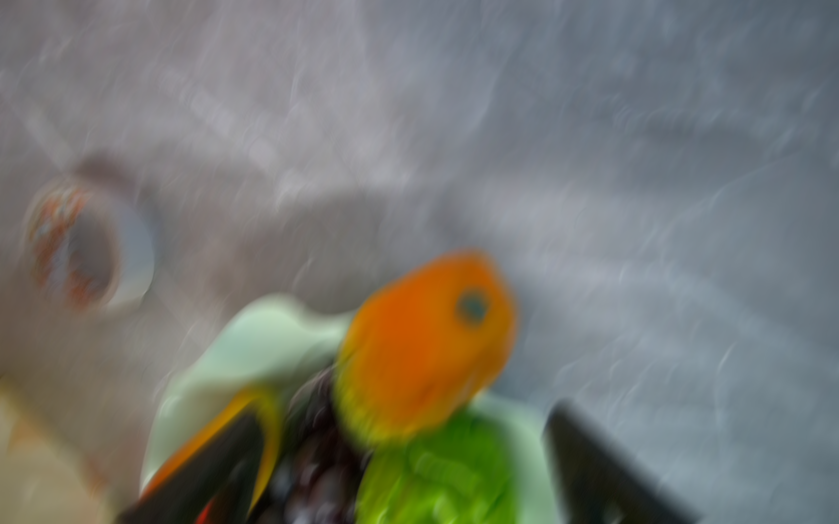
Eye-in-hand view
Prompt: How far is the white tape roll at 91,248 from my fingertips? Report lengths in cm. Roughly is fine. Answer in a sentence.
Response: The gap between the jaw tips and the white tape roll at 91,248 is about 30 cm.

